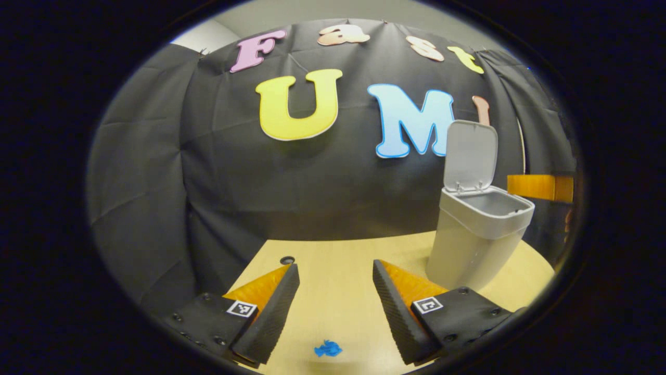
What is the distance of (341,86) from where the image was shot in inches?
19.86

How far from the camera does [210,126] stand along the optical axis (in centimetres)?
54.9

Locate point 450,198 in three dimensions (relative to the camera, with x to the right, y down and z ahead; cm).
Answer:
(27.1, 1.5, 32.0)

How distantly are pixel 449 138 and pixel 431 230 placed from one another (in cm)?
49.9

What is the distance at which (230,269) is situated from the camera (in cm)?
71.8

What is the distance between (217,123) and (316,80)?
477 mm

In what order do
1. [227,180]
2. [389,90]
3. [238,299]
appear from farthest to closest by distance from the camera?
1. [227,180]
2. [389,90]
3. [238,299]

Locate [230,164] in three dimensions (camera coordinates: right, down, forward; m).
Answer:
(-0.429, -0.133, 0.585)

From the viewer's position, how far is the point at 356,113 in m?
0.53

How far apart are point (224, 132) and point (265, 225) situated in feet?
1.61

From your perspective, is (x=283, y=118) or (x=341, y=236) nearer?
(x=283, y=118)

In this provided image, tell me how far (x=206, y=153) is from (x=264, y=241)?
53.6cm

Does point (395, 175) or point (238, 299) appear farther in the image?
point (395, 175)

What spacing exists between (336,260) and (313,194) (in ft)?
0.93

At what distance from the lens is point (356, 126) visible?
538 millimetres

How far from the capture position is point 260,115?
21.04 inches

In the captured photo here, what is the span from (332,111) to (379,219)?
0.49 meters

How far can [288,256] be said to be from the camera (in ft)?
1.87

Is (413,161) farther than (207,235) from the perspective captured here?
No

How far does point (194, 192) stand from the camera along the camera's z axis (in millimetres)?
625

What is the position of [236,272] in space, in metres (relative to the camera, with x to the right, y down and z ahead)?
(-0.556, 0.514, 0.725)

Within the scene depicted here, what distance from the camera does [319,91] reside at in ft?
1.67

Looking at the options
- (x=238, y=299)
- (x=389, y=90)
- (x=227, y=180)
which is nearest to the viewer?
(x=238, y=299)
